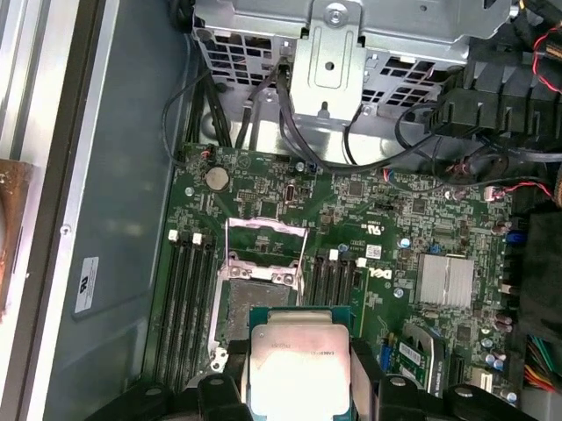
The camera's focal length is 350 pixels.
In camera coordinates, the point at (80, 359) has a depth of 19.8 cm.
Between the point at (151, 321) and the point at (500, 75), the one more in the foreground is the point at (500, 75).
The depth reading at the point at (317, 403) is 14.7 cm.
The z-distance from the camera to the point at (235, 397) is 9.6 cm.
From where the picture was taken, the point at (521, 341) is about 28.5 cm away.
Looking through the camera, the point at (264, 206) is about 30.9 cm away.
